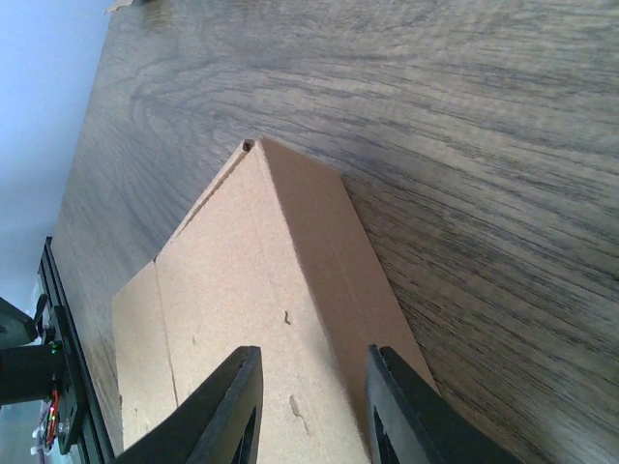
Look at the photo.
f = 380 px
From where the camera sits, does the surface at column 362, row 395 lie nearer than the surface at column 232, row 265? yep
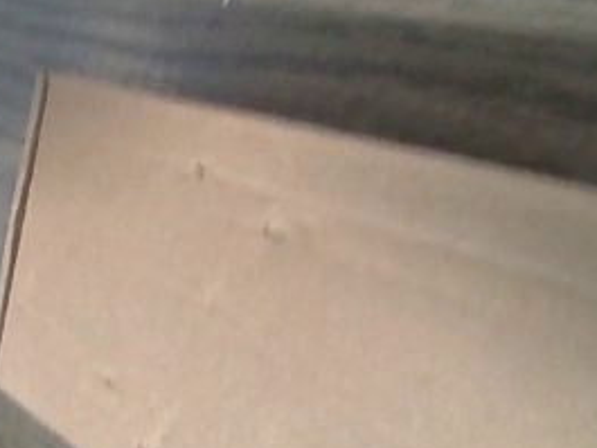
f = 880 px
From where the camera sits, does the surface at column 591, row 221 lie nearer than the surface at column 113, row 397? yep
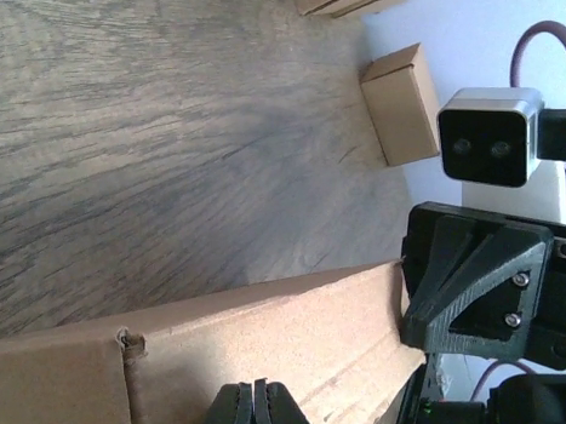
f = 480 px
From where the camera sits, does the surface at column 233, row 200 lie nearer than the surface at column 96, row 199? nope
